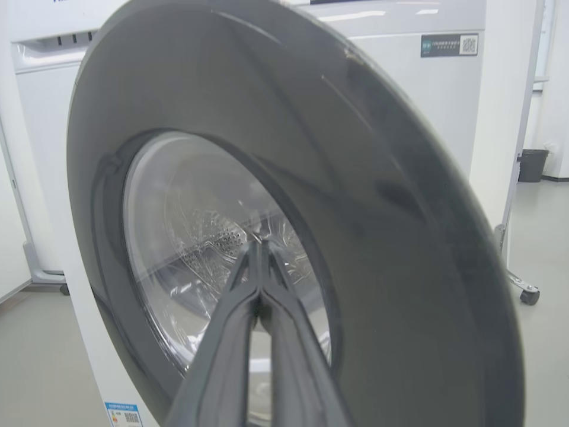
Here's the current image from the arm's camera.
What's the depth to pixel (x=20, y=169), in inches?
36.7 inches
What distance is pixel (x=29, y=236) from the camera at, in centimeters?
100.4 centimeters
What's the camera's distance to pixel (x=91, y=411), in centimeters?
62.3 centimeters
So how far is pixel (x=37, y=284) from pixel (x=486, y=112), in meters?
1.800 meters
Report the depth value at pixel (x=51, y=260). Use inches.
41.4 inches
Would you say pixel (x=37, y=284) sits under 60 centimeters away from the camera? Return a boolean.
False
